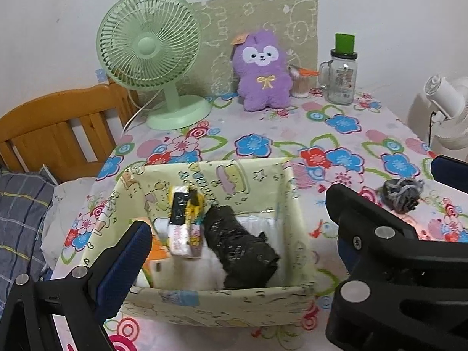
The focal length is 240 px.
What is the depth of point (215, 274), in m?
0.219
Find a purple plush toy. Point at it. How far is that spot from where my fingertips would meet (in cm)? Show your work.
Where the fingertips would meet: pixel (242, 218), depth ≈ 13.1 cm
Purple plush toy: pixel (263, 73), depth ≈ 54.0 cm
Forward = object depth − fingertip depth = 54.0 − 13.1 = 40.9 cm
Right of the fingertips ≈ 4.9 cm
Down from the fingertips ≈ -23.5 cm
Straight-line distance = √(forward² + right² + down²) = √(40.9² + 4.9² + (-23.5)²) = 47.4 cm
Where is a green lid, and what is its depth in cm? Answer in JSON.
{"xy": [344, 43], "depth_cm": 48.9}
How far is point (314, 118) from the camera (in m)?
0.521
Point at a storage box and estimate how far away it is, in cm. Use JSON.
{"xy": [218, 307], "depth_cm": 14.6}
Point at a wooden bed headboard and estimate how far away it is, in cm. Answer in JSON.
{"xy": [49, 128], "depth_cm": 63.8}
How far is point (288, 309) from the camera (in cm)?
15.6
